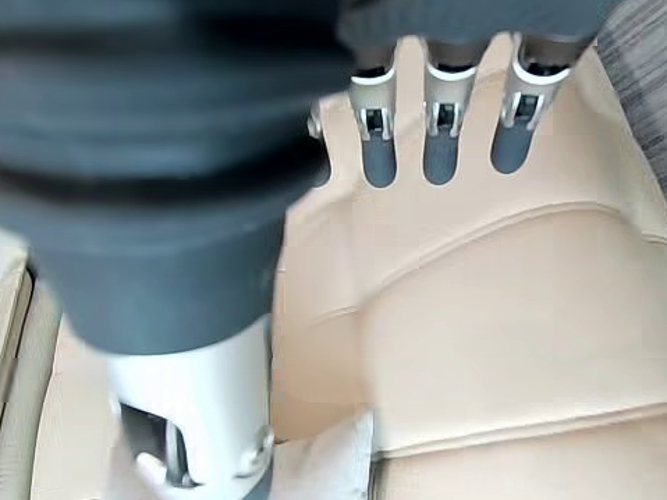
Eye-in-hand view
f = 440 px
Operator: in the picture how much farther away point (457, 477) is than point (201, 394)
In cm, please. Format: JSON
Robot: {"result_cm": 32.3}
Operator: Next: depth of point (55, 396) minus depth of point (403, 408). In cm, please. Format: JSON
Robot: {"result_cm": 41.4}
Operator: Point (486, 365) closer than 80 cm to the lens? Format: JSON
Robot: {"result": true}
Operator: Roughly how far is point (657, 100) from point (403, 408) in the actual scene? In cm, please. Format: JSON
Robot: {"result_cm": 64.0}
Operator: Find the distance between point (657, 100) and the camera. In cm, please. Format: JSON
Robot: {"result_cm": 68.3}
